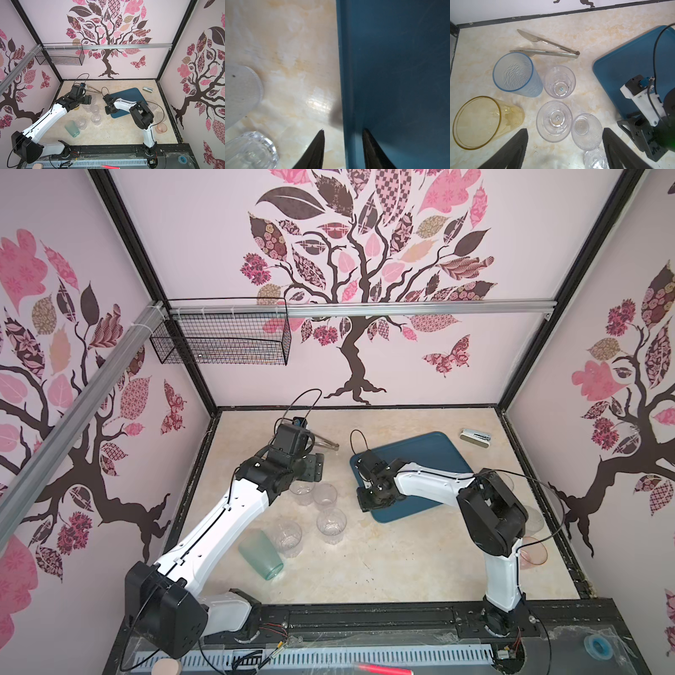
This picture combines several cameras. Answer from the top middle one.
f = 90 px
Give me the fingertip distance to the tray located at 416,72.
about 3.3 in

